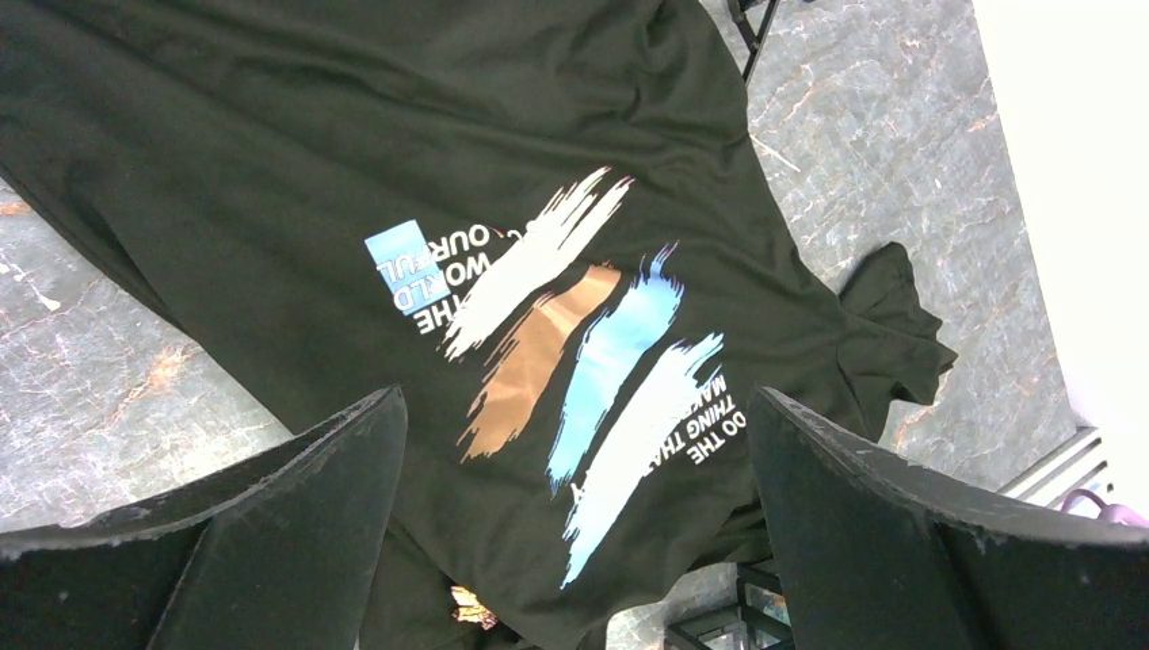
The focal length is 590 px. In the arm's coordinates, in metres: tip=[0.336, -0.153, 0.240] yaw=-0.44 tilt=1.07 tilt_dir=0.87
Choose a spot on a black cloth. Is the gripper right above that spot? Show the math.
Black cloth: pixel (428, 197)
Going straight down, the gripper lands at: (421, 403)
Error right in the picture ≈ -0.001 m
Error up in the picture ≈ 0.124 m
Picture right, in the arm's axes = (cos(yaw), sin(yaw)) = (cos(-0.44), sin(-0.44)) = (0.905, -0.426)
Picture up, in the arm's axes = (-sin(yaw), cos(yaw)) = (0.426, 0.905)
Move = error right × picture right + error up × picture up = -0.001 × (0.905, -0.426) + 0.124 × (0.426, 0.905) = (0.052, 0.113) m
Goal = tip + move = (0.336, -0.153) + (0.052, 0.113) = (0.388, -0.040) m
Distance to move = √(0.052² + 0.113²) = 0.124 m
Lined up (within 0.02 m)? 0.124 ≥ 0.02, so no
